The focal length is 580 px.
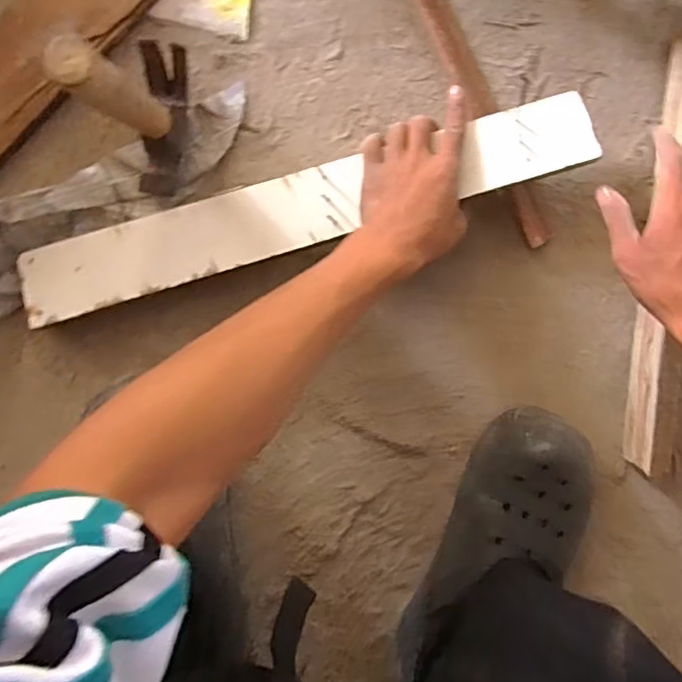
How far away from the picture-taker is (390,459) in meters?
0.573

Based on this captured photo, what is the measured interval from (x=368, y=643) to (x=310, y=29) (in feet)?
1.889

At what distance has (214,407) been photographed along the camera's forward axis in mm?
323

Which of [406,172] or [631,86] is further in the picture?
[631,86]

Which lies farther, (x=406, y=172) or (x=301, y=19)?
(x=301, y=19)

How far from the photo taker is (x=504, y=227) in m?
0.529

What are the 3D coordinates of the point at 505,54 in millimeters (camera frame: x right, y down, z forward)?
(160, -281, 511)

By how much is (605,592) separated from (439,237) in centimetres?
39.4

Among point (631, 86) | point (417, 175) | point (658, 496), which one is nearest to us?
point (417, 175)

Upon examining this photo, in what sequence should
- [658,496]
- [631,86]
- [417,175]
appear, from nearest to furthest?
1. [417,175]
2. [631,86]
3. [658,496]

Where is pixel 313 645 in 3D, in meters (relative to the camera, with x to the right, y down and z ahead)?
(-0.014, 0.271, 0.607)

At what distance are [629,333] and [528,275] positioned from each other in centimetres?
11.7

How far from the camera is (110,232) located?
1.788 feet

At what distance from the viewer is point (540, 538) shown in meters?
0.502

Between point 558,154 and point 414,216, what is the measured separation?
0.480 feet

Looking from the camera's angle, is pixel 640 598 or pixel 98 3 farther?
pixel 640 598

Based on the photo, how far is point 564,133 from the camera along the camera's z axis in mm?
459

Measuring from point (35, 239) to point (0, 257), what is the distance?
0.106ft

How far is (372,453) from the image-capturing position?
1.883 ft

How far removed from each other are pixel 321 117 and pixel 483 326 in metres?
0.254

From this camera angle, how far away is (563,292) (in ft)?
1.767

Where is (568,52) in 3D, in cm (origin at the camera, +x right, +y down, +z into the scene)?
(22.4, -28.4, 50.4)

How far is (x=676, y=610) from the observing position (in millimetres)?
574
